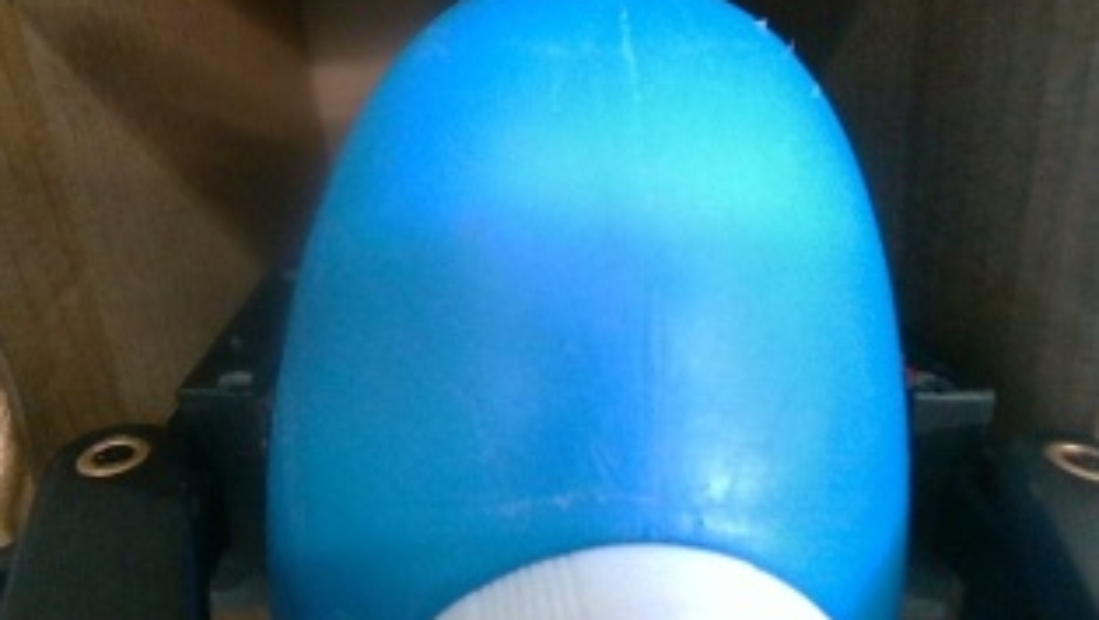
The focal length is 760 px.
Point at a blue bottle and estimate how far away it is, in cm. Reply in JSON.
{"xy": [589, 327], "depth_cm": 6.5}
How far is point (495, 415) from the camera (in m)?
0.064
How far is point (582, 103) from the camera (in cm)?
7.1
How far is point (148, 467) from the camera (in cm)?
6.9
